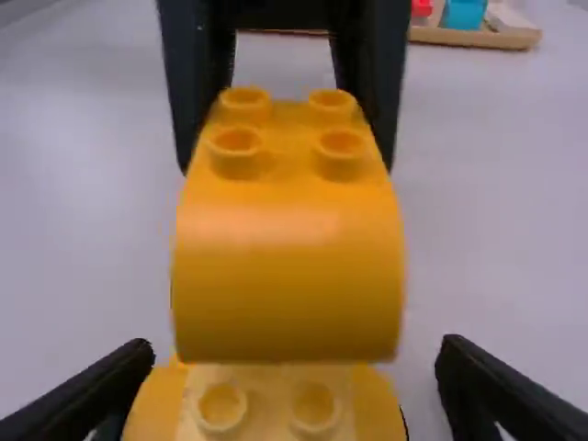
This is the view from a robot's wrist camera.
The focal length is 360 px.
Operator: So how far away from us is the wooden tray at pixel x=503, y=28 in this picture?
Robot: 363 mm
